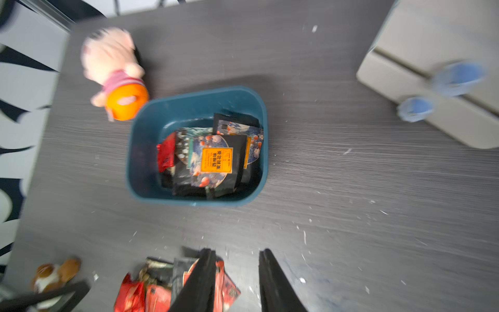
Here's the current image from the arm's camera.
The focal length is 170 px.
Q: How should I move, left or right, to get my gripper in line with the red sachet at x=130, y=299?
A: Left, as far as I can tell.
Q: How should I move, left or right, to get my gripper in line with the orange label at x=217, y=156?
A: Left, as far as I can tell.
Q: need the TCP aimed at the red sachet at x=130, y=299, camera frame up or down?
A: That's a move down.
Q: What distance along the pointing axis separates the jaws from the orange label at x=217, y=156 (millimetres)?
A: 182 millimetres in the pointing direction.
